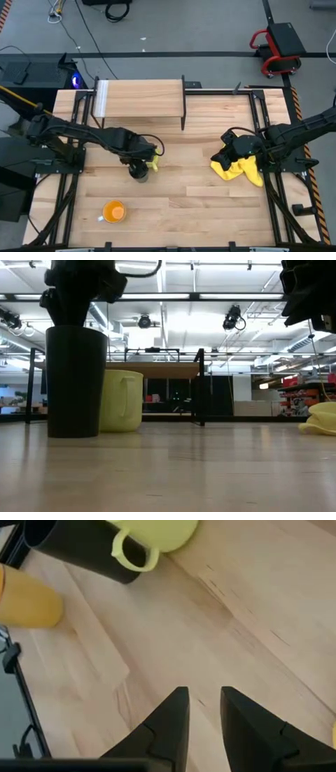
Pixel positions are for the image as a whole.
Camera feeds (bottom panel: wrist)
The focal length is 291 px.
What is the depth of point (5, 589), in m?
0.40
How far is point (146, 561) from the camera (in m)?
0.35
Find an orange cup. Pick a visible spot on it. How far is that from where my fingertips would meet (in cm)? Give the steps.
Where the fingertips would meet: at (208, 697), depth: about 10.9 cm
Orange cup: at (18, 596), depth: about 41.8 cm
Ahead = object depth - fingertip depth = 41.8 - 10.9 = 30.9 cm
Right of the fingertips: about -24.5 cm
Down from the fingertips: about -9.3 cm
Straight-line distance = sqrt(ahead^2 + right^2 + down^2) = sqrt(30.9^2 + (-24.5)^2 + (-9.3)^2) = 40.5 cm
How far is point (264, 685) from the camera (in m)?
0.27
